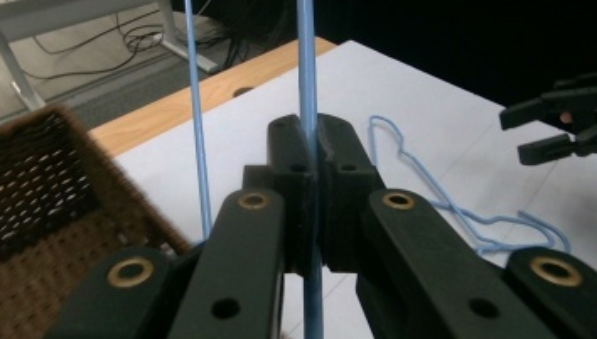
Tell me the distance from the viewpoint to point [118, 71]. ~69.8 in
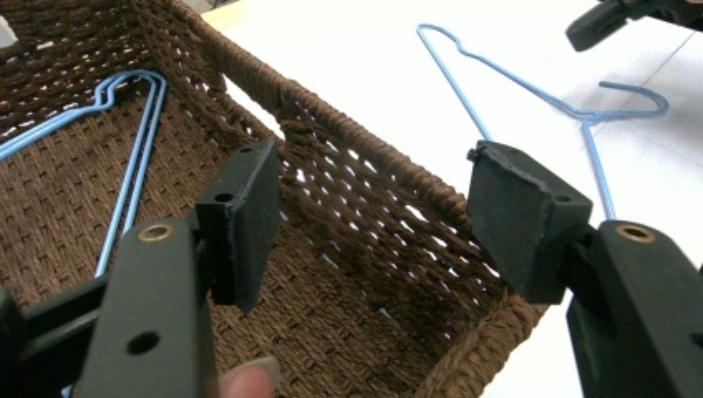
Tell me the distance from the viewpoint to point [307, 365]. ~7.9 in
